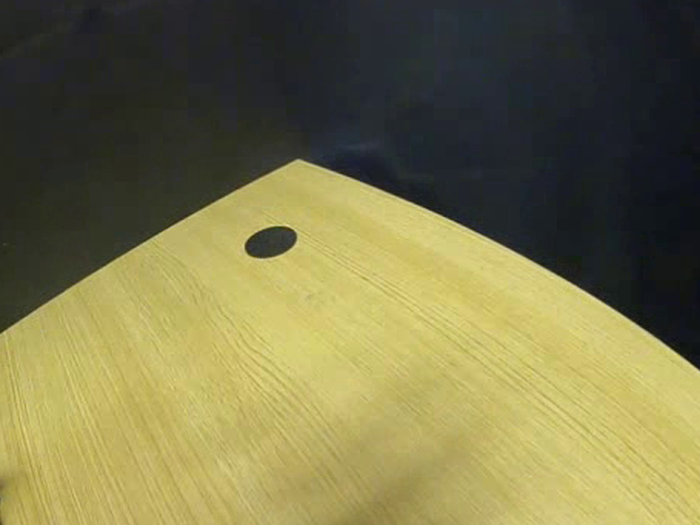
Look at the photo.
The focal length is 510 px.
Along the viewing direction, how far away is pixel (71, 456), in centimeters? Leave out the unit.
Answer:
30.3
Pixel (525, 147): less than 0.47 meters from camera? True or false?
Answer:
false
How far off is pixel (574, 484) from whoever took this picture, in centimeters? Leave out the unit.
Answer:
24.1
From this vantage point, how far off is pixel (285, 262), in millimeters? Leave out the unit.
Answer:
462
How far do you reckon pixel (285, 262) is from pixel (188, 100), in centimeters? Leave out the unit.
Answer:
24.6
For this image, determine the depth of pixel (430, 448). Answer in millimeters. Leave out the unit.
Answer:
276
